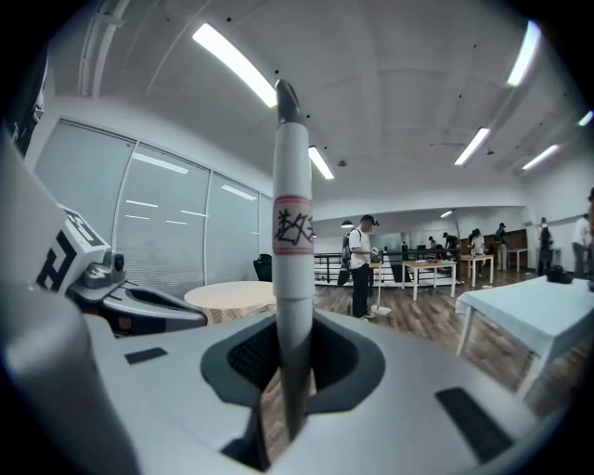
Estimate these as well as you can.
Could you tell me how far apart the surface at <412, 316> and the surface at <215, 234> really are, in feet?
The distance is about 10.8 feet.
What's farther from the viewpoint: the surface at <365, 121> or the surface at <315, 194>?
The surface at <315, 194> lies farther out.
From where this photo was taken, how far away is the surface at <215, 234>, in feet?
The camera is 6.2 feet from the surface at <215, 234>.
how about the surface at <291, 132>, is it farther than 0.7 feet from the camera
no
So how much further back is the surface at <394, 306> than the surface at <412, 316>, then, in feet?
Looks like 1.6 feet.
camera to the surface at <385, 197> distance pls
Measure in feet.
11.4 feet or so.
